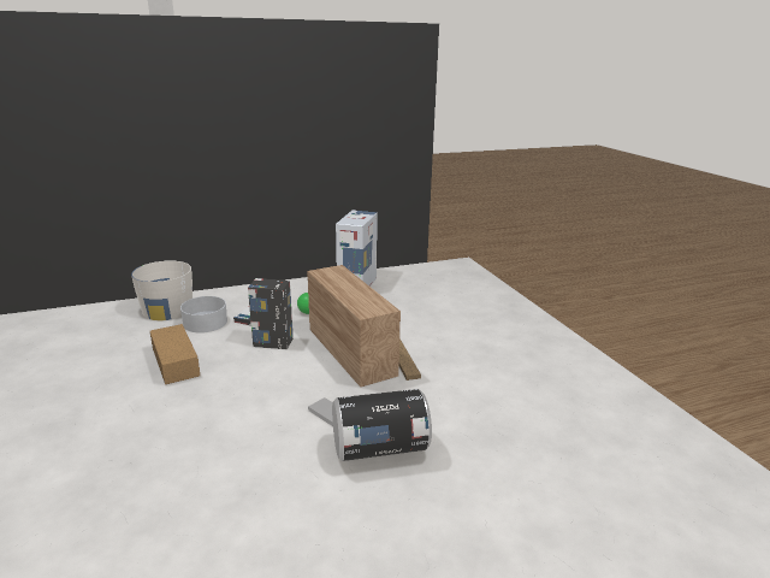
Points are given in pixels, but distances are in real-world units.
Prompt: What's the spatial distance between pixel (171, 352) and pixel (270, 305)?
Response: About 0.160 m.

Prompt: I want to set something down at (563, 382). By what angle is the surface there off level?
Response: About 0°.

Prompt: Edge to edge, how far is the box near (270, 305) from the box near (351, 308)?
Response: About 0.037 m.

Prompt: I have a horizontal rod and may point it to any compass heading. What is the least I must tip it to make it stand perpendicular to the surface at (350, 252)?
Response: About 0°.

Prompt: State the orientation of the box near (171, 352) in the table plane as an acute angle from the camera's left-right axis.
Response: About 61°.

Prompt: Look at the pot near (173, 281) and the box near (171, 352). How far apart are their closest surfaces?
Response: About 0.091 m.

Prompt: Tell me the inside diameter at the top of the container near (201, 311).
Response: About 0.074 m.

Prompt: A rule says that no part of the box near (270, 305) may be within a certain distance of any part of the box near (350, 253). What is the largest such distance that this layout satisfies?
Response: About 0.195 m.

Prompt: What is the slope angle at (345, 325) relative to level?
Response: About 90°.

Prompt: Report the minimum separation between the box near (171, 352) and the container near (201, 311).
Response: About 0.034 m.

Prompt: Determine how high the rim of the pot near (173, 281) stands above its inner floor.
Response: About 0.069 m.

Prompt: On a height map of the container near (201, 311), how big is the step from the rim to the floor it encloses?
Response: About 0.029 m.

